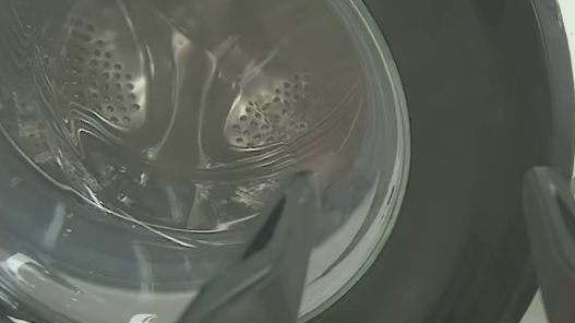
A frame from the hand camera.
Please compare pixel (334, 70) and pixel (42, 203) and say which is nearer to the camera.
Going with pixel (334, 70).
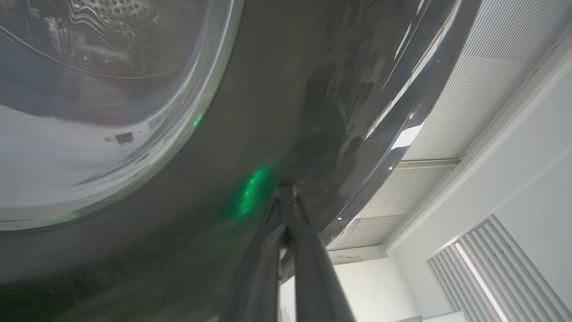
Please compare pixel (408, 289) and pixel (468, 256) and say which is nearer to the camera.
Going with pixel (468, 256).
